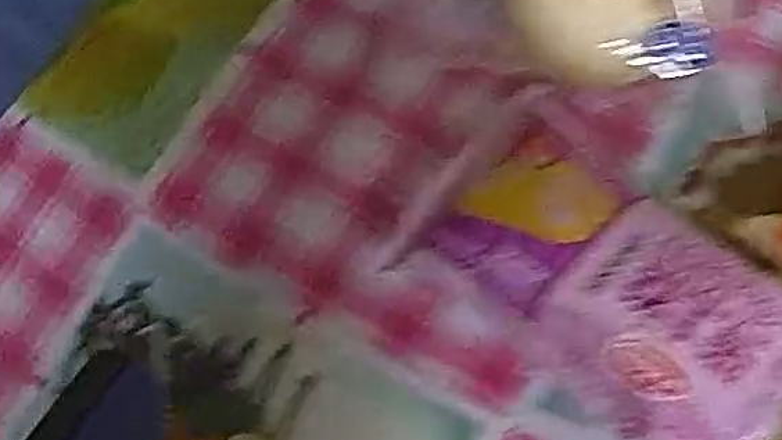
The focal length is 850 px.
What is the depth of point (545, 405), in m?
0.209
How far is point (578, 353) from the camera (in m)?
0.184
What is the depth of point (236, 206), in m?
0.237
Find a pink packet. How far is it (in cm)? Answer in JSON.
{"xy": [692, 349], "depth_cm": 18.0}
